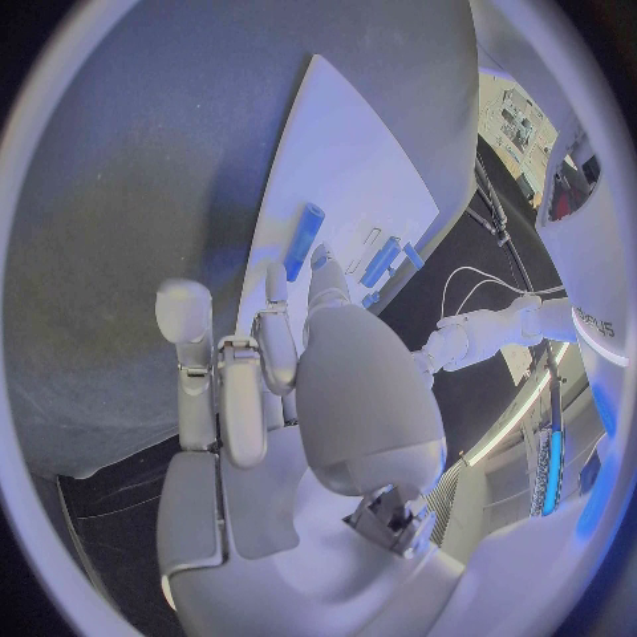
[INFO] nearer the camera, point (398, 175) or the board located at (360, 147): board located at (360, 147)
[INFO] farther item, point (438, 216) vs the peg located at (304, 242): point (438, 216)
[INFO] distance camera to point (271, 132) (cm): 6.8
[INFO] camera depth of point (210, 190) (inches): 2.8
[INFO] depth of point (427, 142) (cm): 12.7
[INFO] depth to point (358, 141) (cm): 9.3
